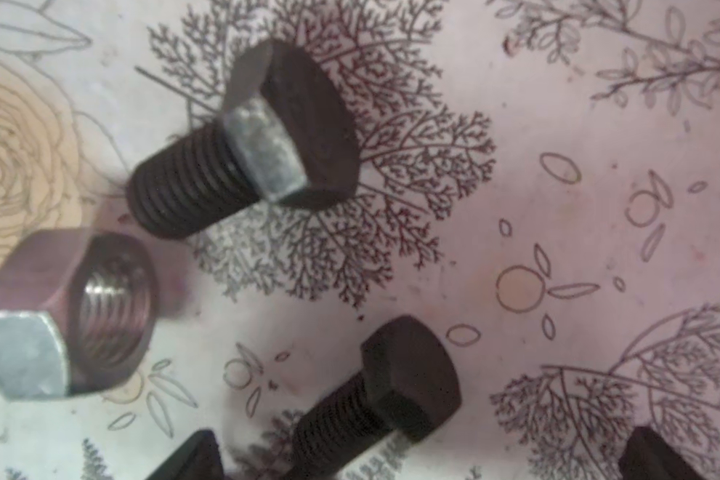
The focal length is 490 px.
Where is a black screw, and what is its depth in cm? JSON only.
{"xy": [405, 390], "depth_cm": 7.7}
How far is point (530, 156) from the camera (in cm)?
8.5
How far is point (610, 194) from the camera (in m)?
0.087
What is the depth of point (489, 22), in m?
0.080
